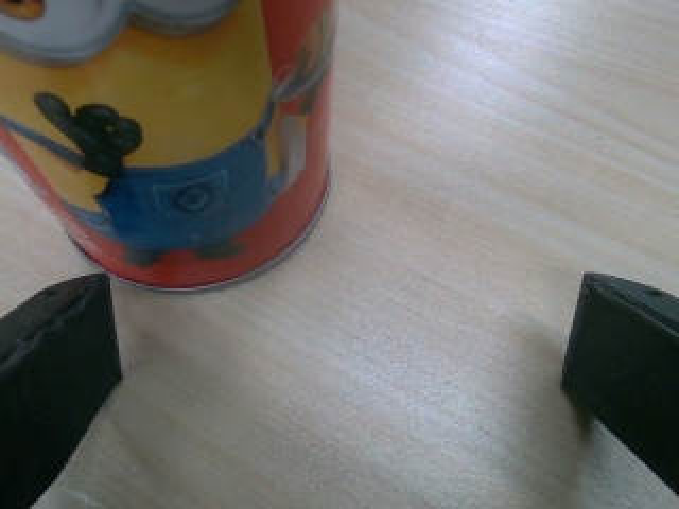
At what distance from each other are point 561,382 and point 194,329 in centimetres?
7.9

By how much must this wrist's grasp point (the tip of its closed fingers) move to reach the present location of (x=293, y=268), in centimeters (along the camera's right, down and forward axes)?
(-0.9, -0.3, -0.5)

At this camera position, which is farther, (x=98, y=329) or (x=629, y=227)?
(x=629, y=227)

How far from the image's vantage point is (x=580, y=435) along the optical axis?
3.79 inches

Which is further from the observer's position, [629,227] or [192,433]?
[629,227]

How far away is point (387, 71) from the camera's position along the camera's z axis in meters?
0.140

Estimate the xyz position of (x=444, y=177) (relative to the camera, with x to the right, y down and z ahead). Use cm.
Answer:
(2.7, -2.0, 12.3)

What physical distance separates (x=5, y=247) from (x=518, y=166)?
0.132m

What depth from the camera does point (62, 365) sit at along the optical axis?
0.061 meters

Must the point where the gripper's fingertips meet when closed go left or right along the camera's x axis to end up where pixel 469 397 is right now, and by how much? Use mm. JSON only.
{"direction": "right", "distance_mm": 28}

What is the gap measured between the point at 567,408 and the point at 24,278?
0.401 feet

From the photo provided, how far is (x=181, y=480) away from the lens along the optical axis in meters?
0.085

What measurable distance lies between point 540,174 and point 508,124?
1.8 centimetres

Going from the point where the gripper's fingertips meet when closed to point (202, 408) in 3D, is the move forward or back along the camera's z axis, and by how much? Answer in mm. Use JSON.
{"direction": "back", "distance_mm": 21}

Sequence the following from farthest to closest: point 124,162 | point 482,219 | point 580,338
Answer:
point 482,219 > point 580,338 > point 124,162

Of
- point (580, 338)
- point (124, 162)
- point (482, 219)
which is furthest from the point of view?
point (482, 219)

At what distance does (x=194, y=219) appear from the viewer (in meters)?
0.077

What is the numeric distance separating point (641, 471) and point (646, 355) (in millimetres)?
39

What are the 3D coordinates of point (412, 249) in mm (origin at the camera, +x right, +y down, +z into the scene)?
(17, -1, 113)

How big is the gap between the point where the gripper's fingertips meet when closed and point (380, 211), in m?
0.021

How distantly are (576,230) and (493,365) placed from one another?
0.043 m

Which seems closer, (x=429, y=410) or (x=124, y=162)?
(x=124, y=162)

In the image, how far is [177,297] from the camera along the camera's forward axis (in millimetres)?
102

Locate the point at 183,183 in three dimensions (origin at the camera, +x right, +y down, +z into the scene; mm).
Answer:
(-24, -11, 68)

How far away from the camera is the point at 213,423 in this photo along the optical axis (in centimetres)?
9.0

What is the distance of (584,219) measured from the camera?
0.121m

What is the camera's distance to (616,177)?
0.128 meters
